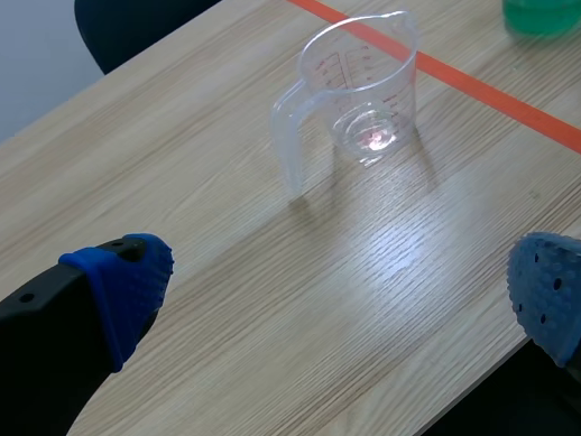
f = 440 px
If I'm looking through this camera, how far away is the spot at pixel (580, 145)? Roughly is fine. 0.33 meters.
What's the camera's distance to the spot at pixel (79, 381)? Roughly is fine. 0.08 meters.
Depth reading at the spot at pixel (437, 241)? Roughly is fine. 0.32 meters.
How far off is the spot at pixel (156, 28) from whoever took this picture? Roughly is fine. 0.70 meters.
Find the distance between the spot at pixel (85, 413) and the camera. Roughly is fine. 0.32 meters.
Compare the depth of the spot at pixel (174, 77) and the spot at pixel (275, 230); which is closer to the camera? The spot at pixel (275, 230).
